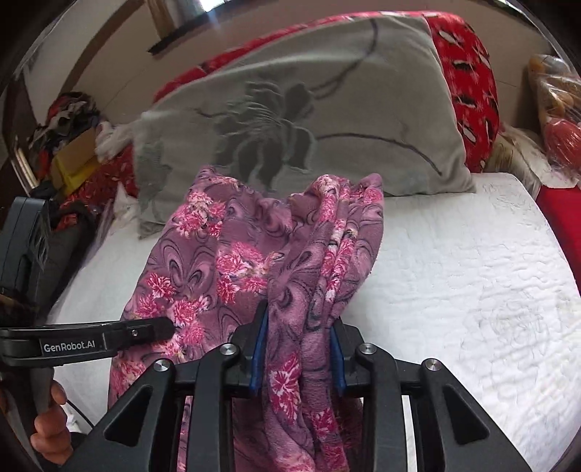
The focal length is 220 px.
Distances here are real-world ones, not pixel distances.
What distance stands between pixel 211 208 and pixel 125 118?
2.341ft

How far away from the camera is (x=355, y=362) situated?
72 mm

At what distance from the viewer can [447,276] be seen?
0.606ft

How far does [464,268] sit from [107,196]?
0.963m

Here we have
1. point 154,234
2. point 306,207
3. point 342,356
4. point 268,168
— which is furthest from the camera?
point 154,234

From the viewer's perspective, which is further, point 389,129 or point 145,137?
point 145,137

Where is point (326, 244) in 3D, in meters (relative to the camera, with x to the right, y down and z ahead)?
(0.018, -0.001, 0.116)

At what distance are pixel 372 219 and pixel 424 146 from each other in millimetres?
183

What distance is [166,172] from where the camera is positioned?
1.107ft

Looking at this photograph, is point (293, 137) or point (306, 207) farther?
point (293, 137)

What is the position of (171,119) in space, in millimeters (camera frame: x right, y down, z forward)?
(-211, -221, 301)

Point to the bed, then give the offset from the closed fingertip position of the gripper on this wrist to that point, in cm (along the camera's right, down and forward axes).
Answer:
[472, 290], offset (17.4, 0.7, 3.5)

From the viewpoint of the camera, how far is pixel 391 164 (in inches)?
9.78

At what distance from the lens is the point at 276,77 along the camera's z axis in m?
0.234

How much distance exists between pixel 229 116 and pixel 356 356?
1.070 ft

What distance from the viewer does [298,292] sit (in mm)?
105

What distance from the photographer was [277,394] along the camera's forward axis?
79 millimetres

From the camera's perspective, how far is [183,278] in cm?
17.4
